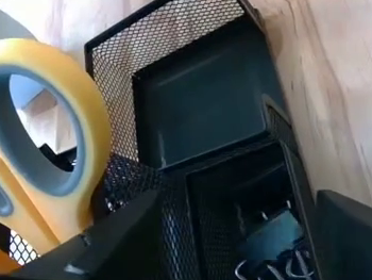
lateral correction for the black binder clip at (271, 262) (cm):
right by 1.9
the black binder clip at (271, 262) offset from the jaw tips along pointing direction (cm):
4.8
